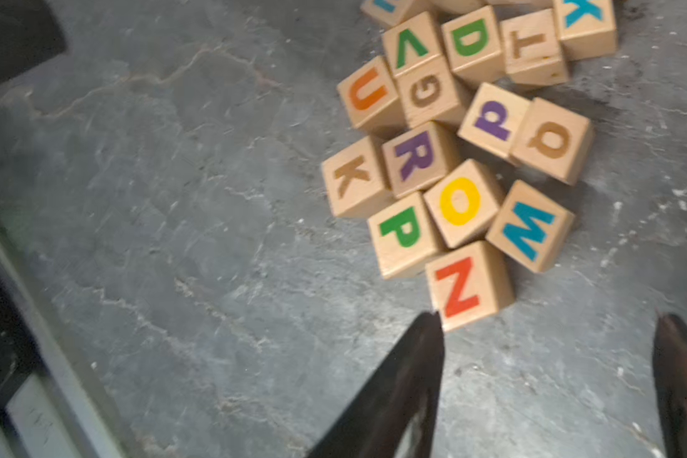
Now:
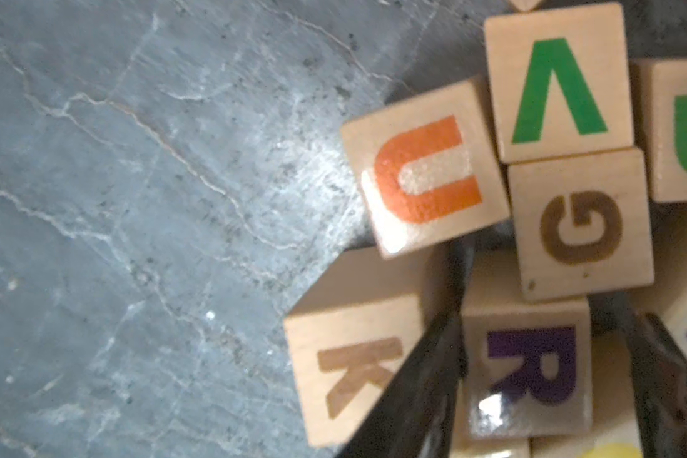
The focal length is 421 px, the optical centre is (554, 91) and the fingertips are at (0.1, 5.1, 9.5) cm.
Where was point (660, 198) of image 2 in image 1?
[454, 70]
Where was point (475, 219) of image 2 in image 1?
[386, 101]
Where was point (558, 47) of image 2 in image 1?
[406, 31]
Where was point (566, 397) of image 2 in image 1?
[431, 163]
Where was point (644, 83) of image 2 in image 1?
[446, 36]
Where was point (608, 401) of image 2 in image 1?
[453, 162]
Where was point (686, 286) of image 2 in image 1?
[470, 105]
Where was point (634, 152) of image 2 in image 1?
[440, 57]
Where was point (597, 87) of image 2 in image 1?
[422, 39]
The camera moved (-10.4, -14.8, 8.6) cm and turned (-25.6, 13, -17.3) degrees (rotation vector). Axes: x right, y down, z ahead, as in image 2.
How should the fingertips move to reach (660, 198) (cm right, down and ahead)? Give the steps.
Match in image 1: (454, 70)
Lens distortion: small
Without the rotation = (454, 70) rotated by (25.6, -13, 17.3) degrees = (366, -203)
Disparity in y = -203 - 198 = -401 px
Pixels from centre = -203 - 91 = -294 px
Depth = (focal length · move down - pixels from centre · move ahead) / disparity = (421 · (-14.8) - (-294) · 8.6) / (-401) = (-6230.8 - (-2528.4)) / (-401) = -3702.4 / (-401) = 9.2 cm
Right of the camera = (x - centre x) · depth / focal length = (660 - 554) · 9.2 / 421 = 2.3 cm
Down from the camera = (y - centre y) · depth / focal length = (198 - 91) · 9.2 / 421 = 2.3 cm
Offset = (right, down, depth) - fingertips = (2.3, 2.3, 9.2) - (0.1, 5.1, 9.5) = (2.2, -2.8, -0.3) cm
Between the fingers? no
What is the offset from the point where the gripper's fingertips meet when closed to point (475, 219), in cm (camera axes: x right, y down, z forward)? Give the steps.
Match in image 1: (386, 101)
Lens distortion: small
Without the rotation = (386, 101) rotated by (25.6, -13, 17.3) degrees = (267, -196)
Disparity in y = -196 - 219 = -415 px
Pixels from centre = -196 - 91 = -287 px
Depth = (focal length · move down - pixels from centre · move ahead) / disparity = (421 · (-14.8) - (-287) · 8.6) / (-415) = (-6230.8 - (-2468.2)) / (-415) = -3762.6 / (-415) = 9.1 cm
Right of the camera ≈ -1.7 cm
Down from the camera ≈ 2.6 cm
Offset = (right, down, depth) - fingertips = (-1.7, 2.6, 9.1) - (0.1, 5.1, 9.5) = (-1.8, -2.5, -0.4) cm
Between the fingers? no
